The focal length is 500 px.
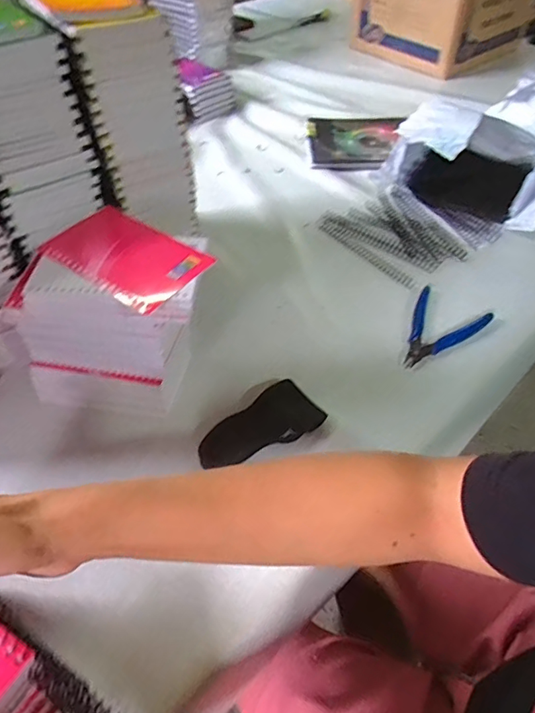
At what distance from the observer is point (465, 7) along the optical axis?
89.1 centimetres

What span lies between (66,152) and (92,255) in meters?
0.113

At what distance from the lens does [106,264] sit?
1.331ft

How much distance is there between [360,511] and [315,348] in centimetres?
27.6

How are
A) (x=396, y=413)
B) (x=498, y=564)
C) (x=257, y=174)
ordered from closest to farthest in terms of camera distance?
1. (x=498, y=564)
2. (x=396, y=413)
3. (x=257, y=174)

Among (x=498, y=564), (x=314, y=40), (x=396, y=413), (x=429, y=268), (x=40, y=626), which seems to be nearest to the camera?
(x=498, y=564)

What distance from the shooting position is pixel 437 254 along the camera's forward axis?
62.6cm

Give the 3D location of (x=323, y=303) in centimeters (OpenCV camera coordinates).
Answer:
(6.5, -6.3, 58.1)

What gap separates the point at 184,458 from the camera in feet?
1.488

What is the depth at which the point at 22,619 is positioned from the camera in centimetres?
36.5

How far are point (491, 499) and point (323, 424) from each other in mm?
224

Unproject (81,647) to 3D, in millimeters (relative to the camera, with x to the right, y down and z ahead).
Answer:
(-130, 203, 358)

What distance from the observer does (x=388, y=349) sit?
53.4cm

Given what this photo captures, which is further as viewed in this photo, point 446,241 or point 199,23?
point 199,23

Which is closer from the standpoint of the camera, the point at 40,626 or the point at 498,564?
the point at 498,564

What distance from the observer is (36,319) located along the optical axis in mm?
416

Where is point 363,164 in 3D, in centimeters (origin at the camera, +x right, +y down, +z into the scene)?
(14.8, -29.6, 75.7)

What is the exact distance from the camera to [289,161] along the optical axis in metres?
0.798

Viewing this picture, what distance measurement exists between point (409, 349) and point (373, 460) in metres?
0.252

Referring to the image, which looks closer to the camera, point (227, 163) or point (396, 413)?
point (396, 413)

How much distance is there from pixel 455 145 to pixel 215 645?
0.607 m

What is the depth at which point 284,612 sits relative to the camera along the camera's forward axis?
36.8cm

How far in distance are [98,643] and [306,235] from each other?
51.0 centimetres
